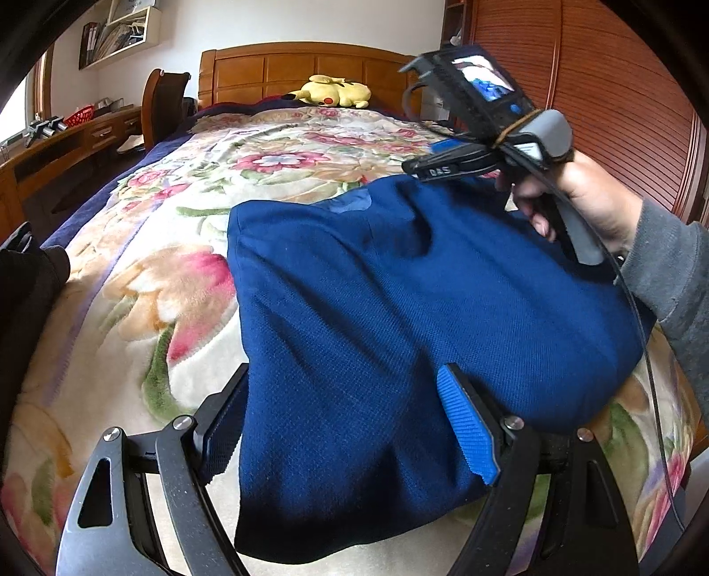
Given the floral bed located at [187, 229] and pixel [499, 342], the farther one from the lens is the floral bed located at [187, 229].
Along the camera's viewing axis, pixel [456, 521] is 9.9 cm out.
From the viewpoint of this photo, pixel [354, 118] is 116.6 cm away.
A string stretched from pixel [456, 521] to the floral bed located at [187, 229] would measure 37.0 cm.
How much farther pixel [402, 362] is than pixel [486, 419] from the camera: 4.6 cm.
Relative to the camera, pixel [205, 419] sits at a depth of 7.0 cm.
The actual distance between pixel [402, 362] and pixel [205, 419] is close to 8.3 cm.
